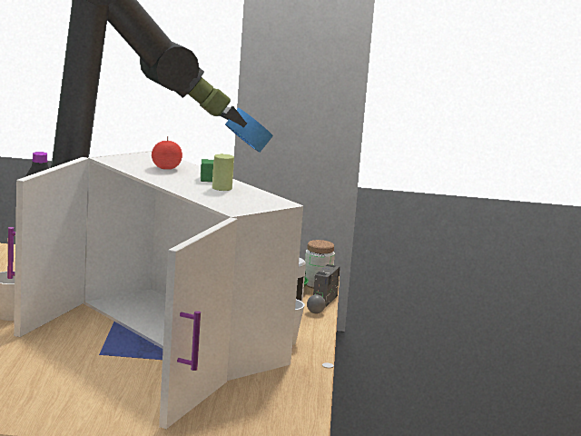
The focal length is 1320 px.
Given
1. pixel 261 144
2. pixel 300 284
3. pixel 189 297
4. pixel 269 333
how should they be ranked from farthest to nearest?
1. pixel 261 144
2. pixel 300 284
3. pixel 269 333
4. pixel 189 297

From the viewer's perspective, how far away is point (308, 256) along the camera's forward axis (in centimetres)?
291.4

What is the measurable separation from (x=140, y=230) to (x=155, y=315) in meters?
0.20

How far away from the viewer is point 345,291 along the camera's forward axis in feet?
16.52

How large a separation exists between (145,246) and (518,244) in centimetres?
389.1

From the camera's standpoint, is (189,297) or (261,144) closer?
(189,297)

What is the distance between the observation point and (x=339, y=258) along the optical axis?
5.00 metres

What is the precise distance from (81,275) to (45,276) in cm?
13.6

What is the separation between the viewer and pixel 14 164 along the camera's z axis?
716.7 centimetres

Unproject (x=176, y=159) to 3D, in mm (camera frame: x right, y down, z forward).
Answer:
(-222, -114, 2572)

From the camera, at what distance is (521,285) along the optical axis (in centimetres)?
579.9

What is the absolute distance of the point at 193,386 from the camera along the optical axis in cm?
225.0

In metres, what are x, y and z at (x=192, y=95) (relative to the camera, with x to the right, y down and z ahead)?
(-0.220, -0.272, 2.944)

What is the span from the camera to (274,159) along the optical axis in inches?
193.31

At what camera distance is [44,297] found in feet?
8.44

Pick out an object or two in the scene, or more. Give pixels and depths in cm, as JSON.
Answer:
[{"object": "jar", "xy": [318, 258], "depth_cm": 290.0}]

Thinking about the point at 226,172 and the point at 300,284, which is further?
the point at 300,284

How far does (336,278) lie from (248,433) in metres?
0.72
